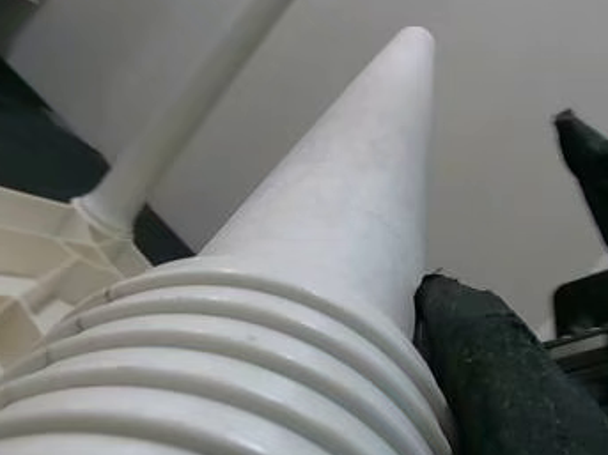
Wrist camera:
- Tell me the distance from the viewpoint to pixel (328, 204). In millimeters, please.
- 101 millimeters from the camera.
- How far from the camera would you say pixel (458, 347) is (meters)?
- Approximately 0.076 meters.
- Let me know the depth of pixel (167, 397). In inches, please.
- 2.4 inches from the camera.
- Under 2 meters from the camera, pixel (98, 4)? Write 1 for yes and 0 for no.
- 1
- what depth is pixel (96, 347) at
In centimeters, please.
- That's 6.7 centimeters.
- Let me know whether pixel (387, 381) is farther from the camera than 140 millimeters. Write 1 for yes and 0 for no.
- 0
